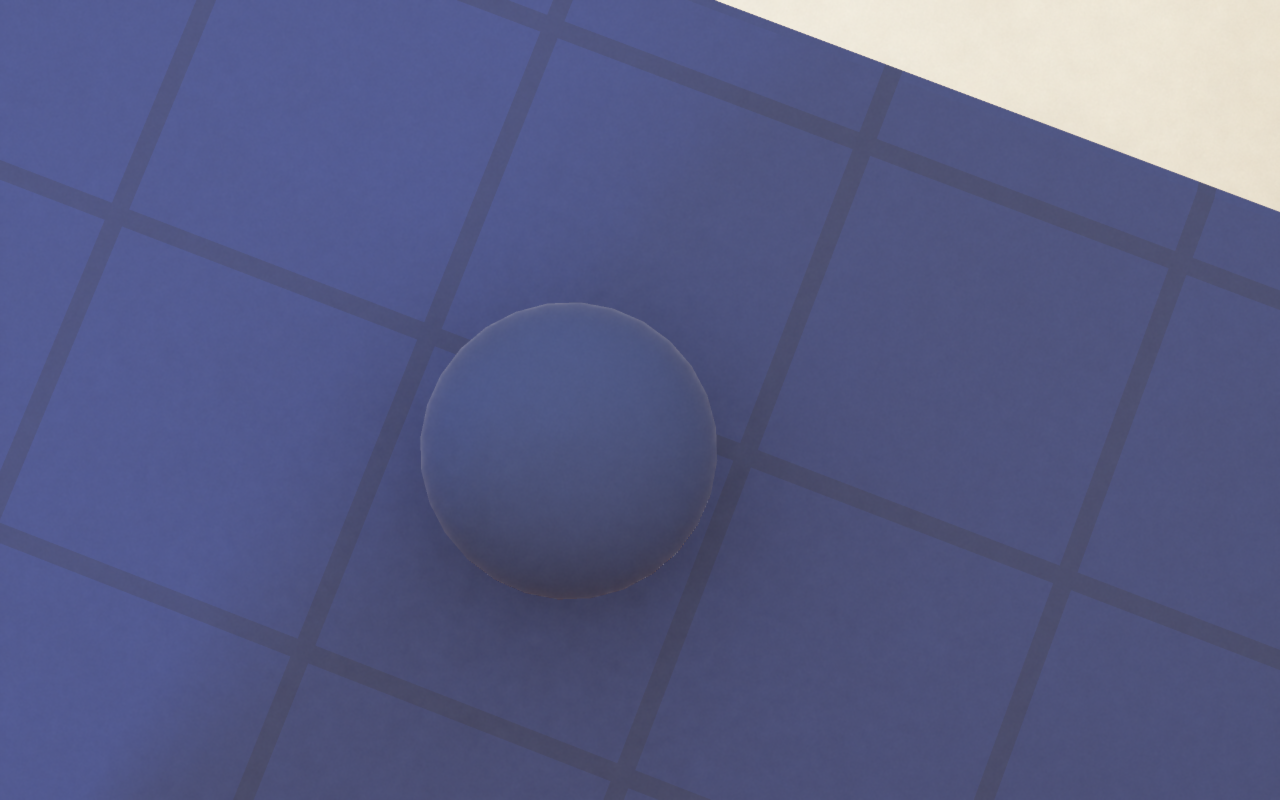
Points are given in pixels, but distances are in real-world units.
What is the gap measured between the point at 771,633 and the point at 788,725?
13 mm

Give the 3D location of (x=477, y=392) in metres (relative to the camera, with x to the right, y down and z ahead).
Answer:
(-0.021, -0.001, 0.348)

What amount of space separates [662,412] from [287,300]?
2.64 inches

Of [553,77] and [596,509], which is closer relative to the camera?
[596,509]

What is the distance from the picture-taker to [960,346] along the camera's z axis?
38.4cm

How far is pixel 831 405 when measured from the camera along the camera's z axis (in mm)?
383

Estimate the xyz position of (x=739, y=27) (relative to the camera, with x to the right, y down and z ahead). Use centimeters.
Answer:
(1.4, -5.4, 39.0)

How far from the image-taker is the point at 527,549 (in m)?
0.348

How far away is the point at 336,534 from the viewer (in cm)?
38.1

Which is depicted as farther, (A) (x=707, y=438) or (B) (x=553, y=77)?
(B) (x=553, y=77)

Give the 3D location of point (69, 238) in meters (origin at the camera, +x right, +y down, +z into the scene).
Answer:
(-0.082, -0.023, 0.387)

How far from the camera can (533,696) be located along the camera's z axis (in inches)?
14.90

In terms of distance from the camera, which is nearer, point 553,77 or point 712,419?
point 712,419

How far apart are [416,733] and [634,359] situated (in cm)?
6.7

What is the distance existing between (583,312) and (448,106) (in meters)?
0.050

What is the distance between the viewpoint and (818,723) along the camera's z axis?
0.378 meters

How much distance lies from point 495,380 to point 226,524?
5.6cm

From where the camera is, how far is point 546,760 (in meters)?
0.377

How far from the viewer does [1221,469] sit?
382 mm

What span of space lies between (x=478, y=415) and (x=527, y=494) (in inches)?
0.48

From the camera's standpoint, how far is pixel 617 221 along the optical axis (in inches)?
15.22
